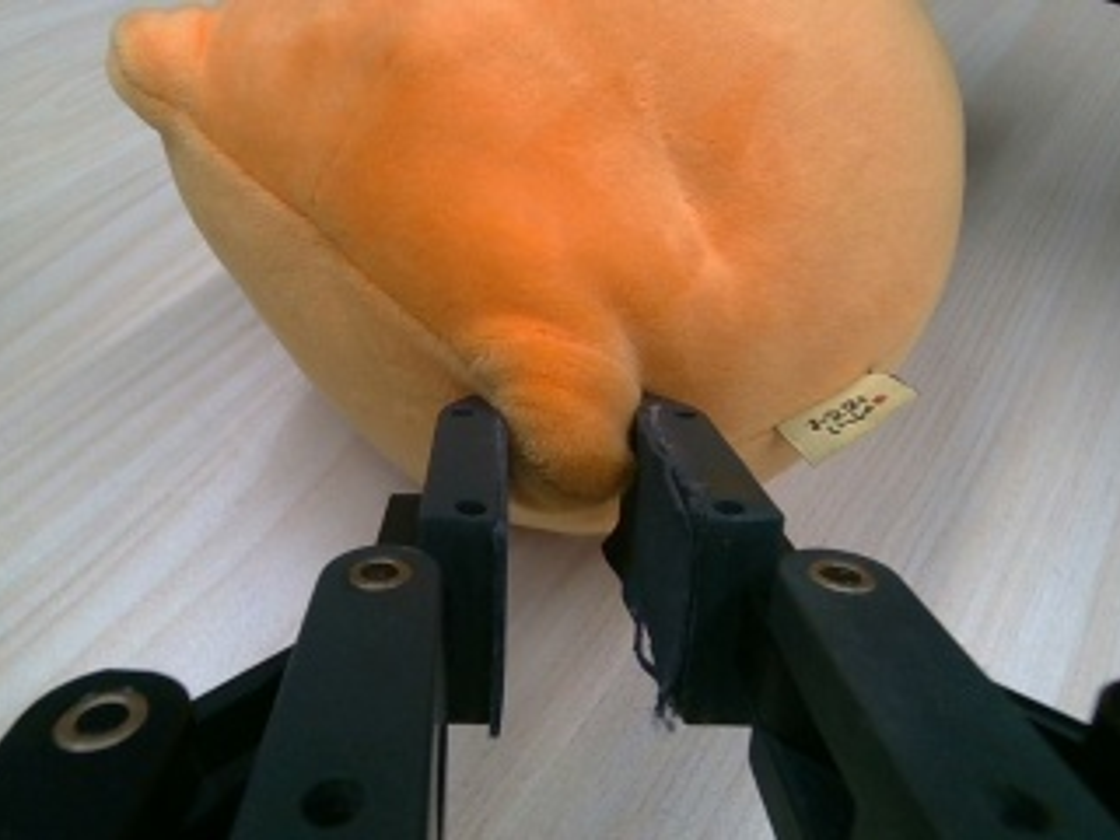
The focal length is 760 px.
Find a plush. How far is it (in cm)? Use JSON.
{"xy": [554, 204], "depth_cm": 8.8}
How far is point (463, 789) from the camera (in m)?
0.132
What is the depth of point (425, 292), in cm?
9.3
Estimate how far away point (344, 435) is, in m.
0.177
